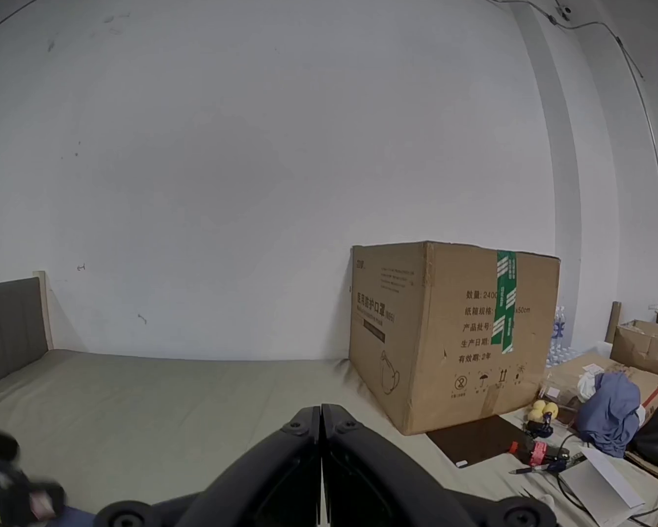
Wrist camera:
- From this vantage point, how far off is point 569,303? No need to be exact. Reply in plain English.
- Close to 1.3 m.
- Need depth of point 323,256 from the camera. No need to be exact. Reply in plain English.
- 1.2 m.
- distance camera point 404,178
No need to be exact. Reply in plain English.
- Estimated at 1.2 m.
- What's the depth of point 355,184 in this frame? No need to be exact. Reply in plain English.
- That's 1.2 m.
